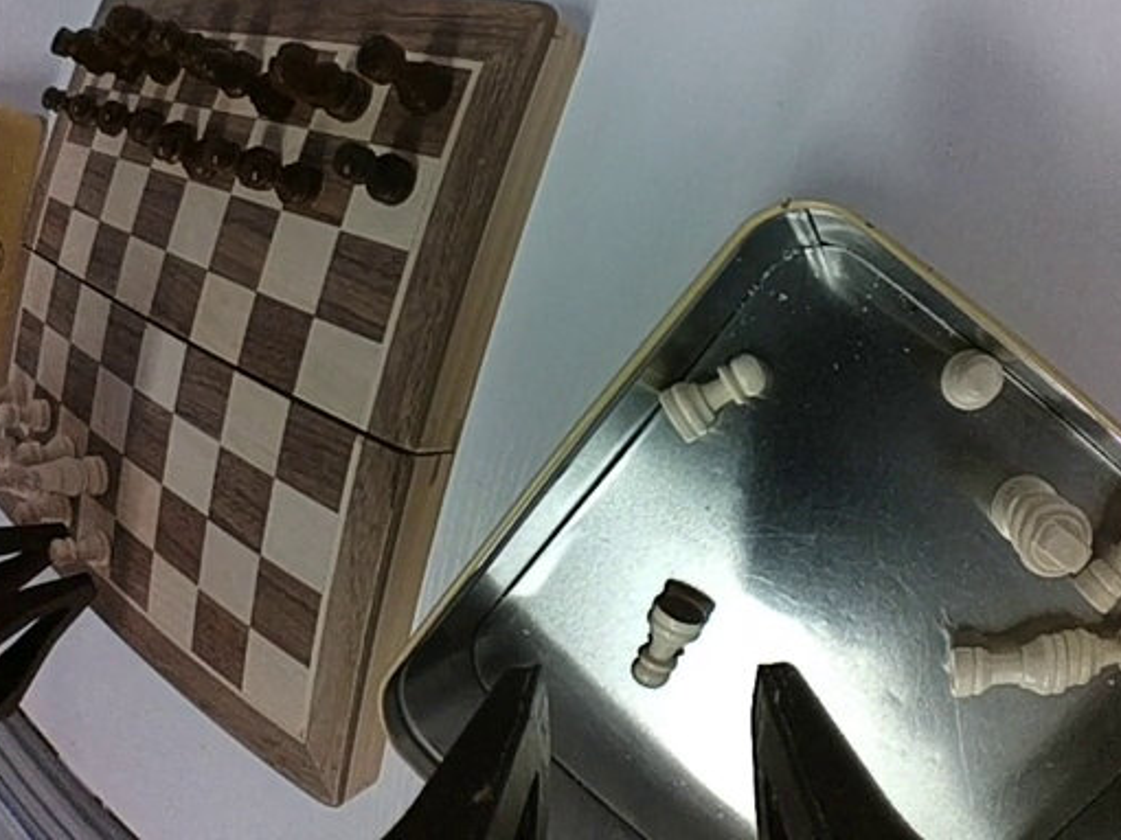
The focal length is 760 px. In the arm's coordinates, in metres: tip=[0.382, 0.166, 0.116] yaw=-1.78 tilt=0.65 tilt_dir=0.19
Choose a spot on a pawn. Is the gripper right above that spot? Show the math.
Pawn: pixel (694, 406)
Going straight down, the gripper lands at: (771, 547)
Error right in the picture ≈ -0.018 m
Error up in the picture ≈ 0.041 m
Picture right, in the arm's axes = (cos(yaw), sin(yaw)) = (cos(-1.78), sin(-1.78)) = (-0.208, -0.978)
Picture up, in the arm's axes = (-sin(yaw), cos(yaw)) = (0.978, -0.208)
Move = error right · picture right + error up · picture up = -0.018 · (-0.208, -0.978) + 0.041 · (0.978, -0.208) = (0.044, 0.009) m
Target = tip + move = (0.382, 0.166) + (0.044, 0.009) = (0.426, 0.175) m
Length of the move = √(0.044² + 0.009²) = 0.045 m
Lined up (within 0.02 m)? 0.045 ≥ 0.02, so no
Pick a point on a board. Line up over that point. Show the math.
Board: pixel (264, 362)
Going straight down, the gripper lands at: (771, 547)
Error right in the picture ≈ -0.165 m
Error up in the picture ≈ 0.057 m
Picture right, in the arm's axes = (cos(yaw), sin(yaw)) = (cos(-1.78), sin(-1.78)) = (-0.208, -0.978)
Picture up, in the arm's axes = (-sin(yaw), cos(yaw)) = (0.978, -0.208)
Move = error right · picture right + error up · picture up = -0.165 · (-0.208, -0.978) + 0.057 · (0.978, -0.208) = (0.090, 0.150) m
Target = tip + move = (0.382, 0.166) + (0.090, 0.150) = (0.472, 0.316) m
Length of the move = √(0.090² + 0.150²) = 0.175 m
Lined up before moving (within 0.02 m)? 0.175 ≥ 0.02, so no
